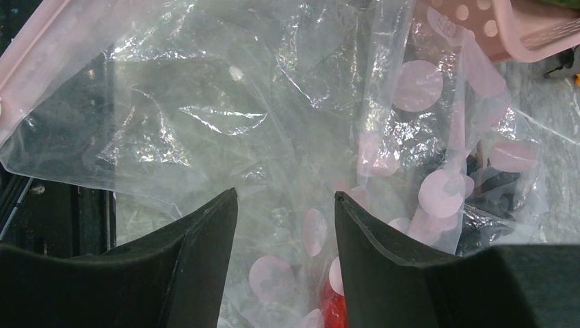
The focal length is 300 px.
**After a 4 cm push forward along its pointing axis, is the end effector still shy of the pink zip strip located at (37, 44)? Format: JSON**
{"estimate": false}

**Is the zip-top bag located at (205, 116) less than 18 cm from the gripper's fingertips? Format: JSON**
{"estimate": true}

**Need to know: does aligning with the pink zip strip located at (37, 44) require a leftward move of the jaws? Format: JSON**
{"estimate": true}

